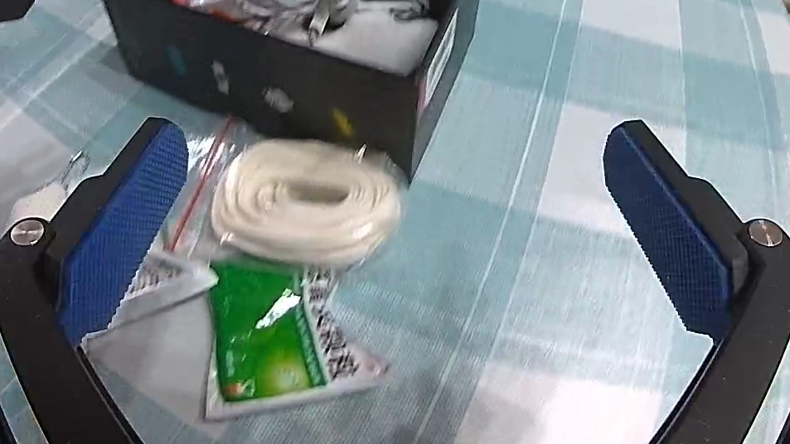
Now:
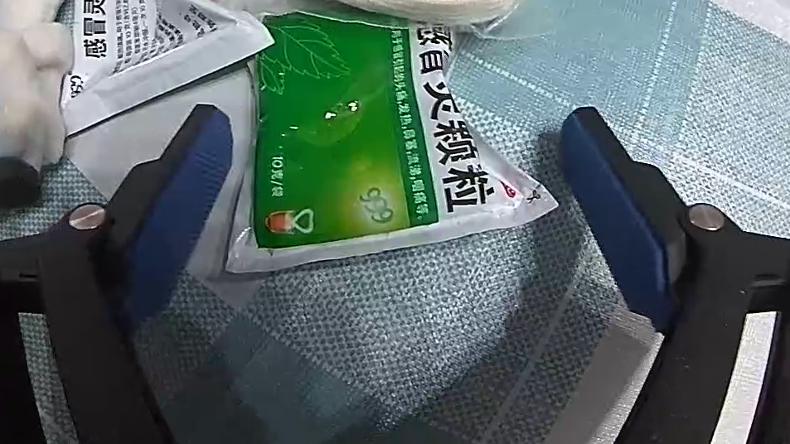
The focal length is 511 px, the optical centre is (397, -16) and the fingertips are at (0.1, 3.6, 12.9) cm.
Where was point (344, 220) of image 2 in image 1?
[271, 386]
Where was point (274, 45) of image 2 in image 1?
[219, 283]
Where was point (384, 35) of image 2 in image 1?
[287, 275]
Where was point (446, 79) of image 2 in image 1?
[328, 300]
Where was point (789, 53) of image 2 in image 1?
[607, 241]
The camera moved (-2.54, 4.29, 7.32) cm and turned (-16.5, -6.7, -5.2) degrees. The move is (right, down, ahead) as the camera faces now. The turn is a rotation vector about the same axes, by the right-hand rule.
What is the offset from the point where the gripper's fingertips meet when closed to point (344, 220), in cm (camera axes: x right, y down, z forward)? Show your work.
Same point in image 1: (271, 386)
Lens distortion: too large to triangulate
Depth ≈ 9.8 cm
Right of the camera ≈ -1.1 cm
Down from the camera ≈ 4.9 cm
From the fingertips = (right, down, depth) - fingertips = (-1.1, 4.9, 9.8) - (0.1, 3.6, 12.9) = (-1.2, 1.3, -3.1) cm
If I closed now, would that point be between the fingertips? maybe
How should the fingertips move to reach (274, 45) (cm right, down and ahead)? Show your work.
Same point in image 1: (219, 283)
Lens distortion: too large to triangulate
Depth ≈ 12.7 cm
Right of the camera = (x - centre x) × depth / focal length = (274 - 397) × 12.7 / 511 = -3.1 cm
Down from the camera = (y - centre y) × depth / focal length = (45 - (-16)) × 12.7 / 511 = 1.5 cm
From the fingertips = (right, down, depth) - fingertips = (-3.1, 1.5, 12.7) - (0.1, 3.6, 12.9) = (-3.2, -2.1, -0.2) cm
If I closed now, would that point be between the fingertips? no
